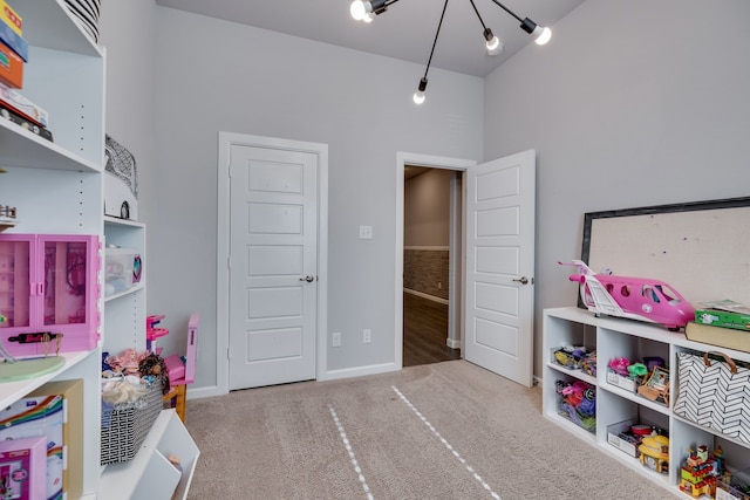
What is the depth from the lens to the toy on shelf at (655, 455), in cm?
168.3
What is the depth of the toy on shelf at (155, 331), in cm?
178.5
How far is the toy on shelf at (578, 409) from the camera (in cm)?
210.9
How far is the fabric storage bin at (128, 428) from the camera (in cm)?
103.6
